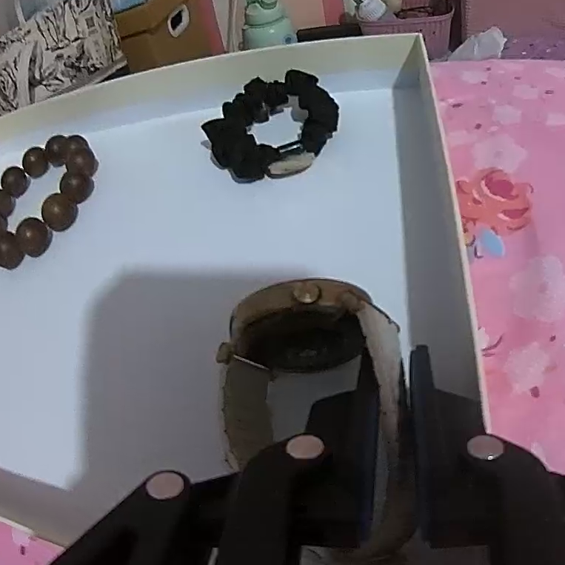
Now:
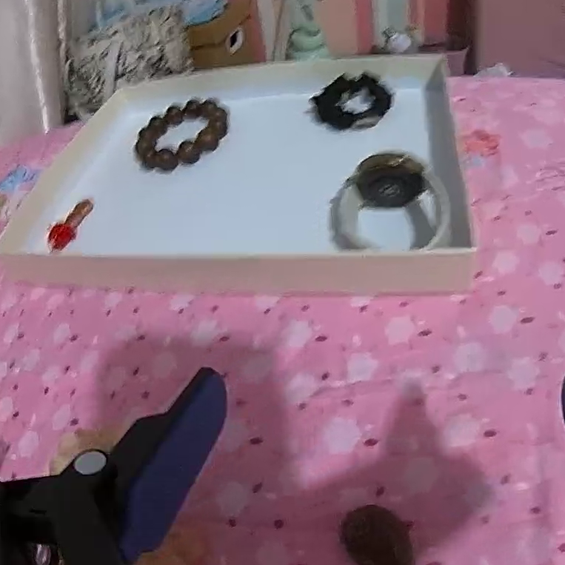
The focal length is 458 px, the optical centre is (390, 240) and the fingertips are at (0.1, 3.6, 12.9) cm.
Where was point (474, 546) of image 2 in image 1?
out of view
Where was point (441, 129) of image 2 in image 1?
[425, 170]
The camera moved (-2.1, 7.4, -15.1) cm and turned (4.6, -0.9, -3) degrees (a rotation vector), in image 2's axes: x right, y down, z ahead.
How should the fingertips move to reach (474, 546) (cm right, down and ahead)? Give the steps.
In image 1: out of view, so can't triangulate
Depth ≈ 14.8 cm
Right of the camera ≈ 3.3 cm
Down from the camera ≈ 12.0 cm
From the fingertips = (right, down, depth) - fingertips = (3.3, 12.0, 14.8) - (0.1, 3.6, 12.9) = (3.2, 8.4, 1.9) cm
Between the fingers? no
